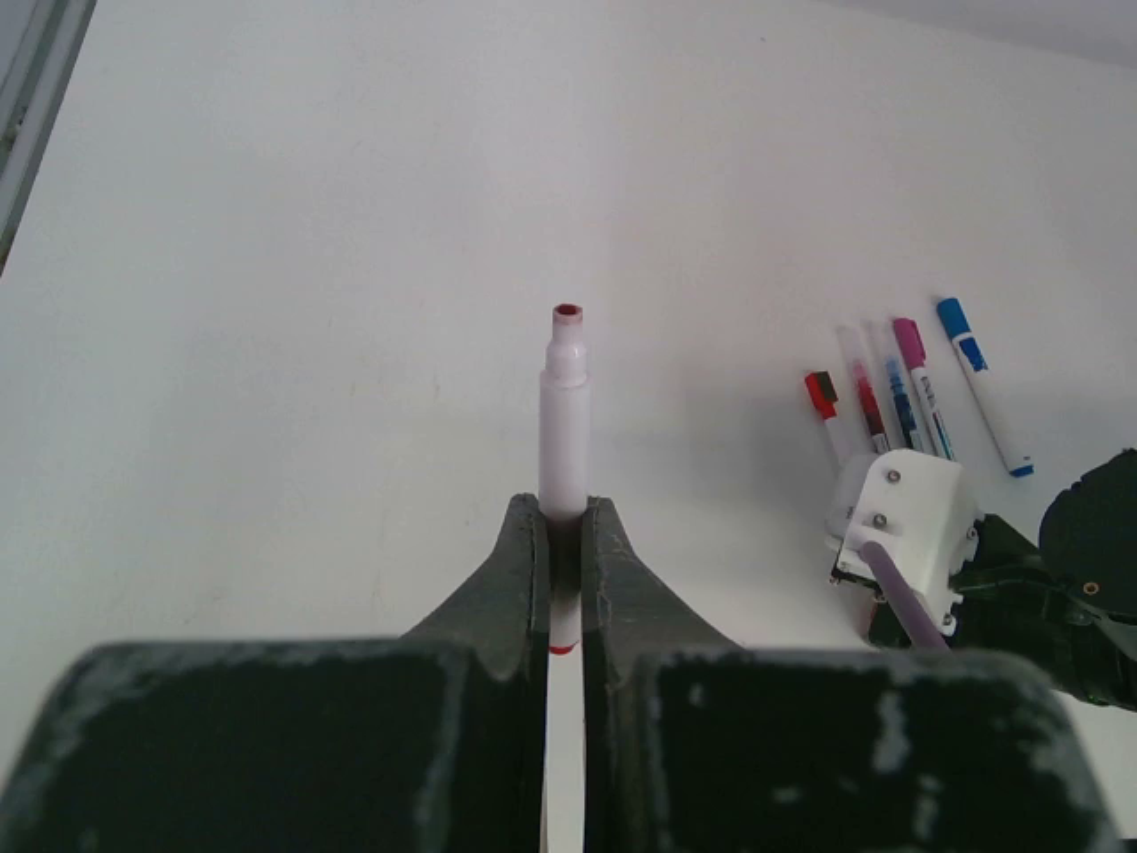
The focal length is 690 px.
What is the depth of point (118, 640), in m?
0.337
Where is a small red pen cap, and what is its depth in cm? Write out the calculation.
Position in the image: (823, 395)
Opposite edges: (815, 372), (830, 416)
Size in the image = √((830 - 815)² + (416 - 372)²) = 46 px
True size ≈ 3.2 cm
Distance = focal length × true size / size in the image = 690 × 3.2 / 46 = 48.0 cm
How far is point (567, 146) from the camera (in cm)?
51.3
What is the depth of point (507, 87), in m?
0.522
